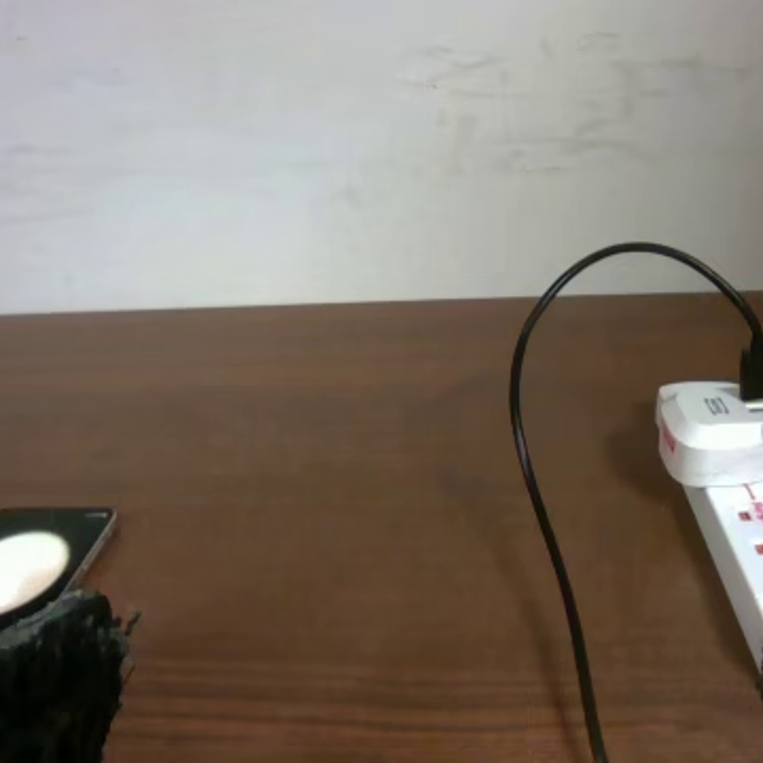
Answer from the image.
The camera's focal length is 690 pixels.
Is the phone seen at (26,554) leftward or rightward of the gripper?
left
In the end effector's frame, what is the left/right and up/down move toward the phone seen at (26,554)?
21.8 centimeters left, 15.3 centimeters down
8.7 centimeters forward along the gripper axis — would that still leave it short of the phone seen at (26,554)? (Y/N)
Y
